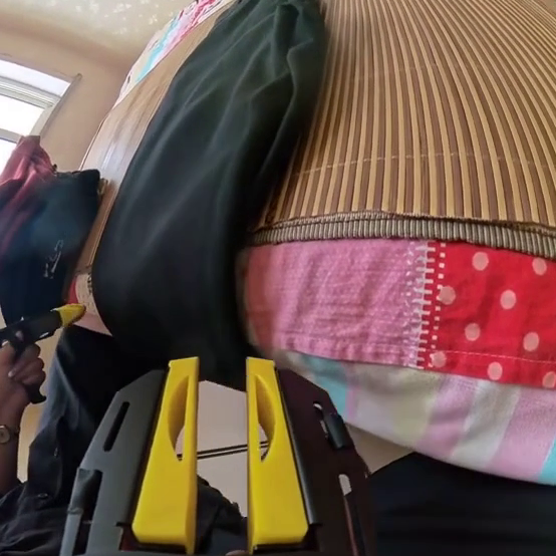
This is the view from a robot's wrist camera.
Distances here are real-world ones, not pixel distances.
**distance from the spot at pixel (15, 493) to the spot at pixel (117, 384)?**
23.4 cm.

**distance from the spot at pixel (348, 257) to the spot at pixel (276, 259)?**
4.9 cm.

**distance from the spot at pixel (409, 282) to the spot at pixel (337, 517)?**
11.0 cm.

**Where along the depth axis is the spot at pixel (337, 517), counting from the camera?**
5.1 cm.

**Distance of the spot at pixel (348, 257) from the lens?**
15.4 cm.

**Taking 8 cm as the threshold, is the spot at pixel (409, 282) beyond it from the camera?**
Yes.

